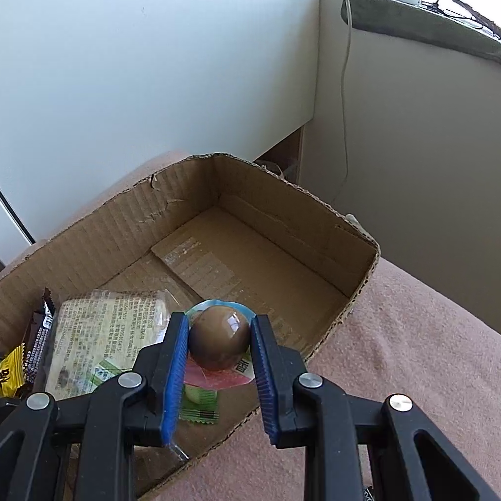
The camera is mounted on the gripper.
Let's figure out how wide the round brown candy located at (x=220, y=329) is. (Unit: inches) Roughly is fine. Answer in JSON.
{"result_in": 1}
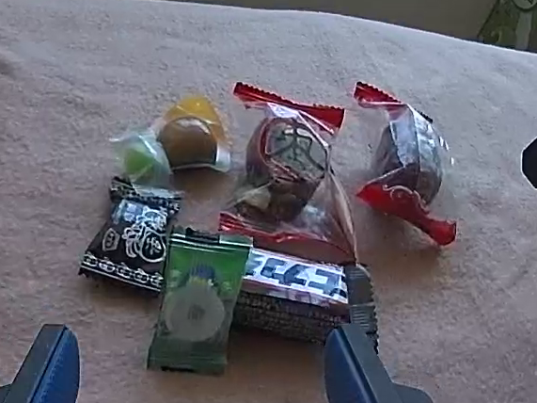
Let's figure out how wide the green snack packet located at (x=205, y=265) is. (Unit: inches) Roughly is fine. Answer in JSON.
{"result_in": 1}
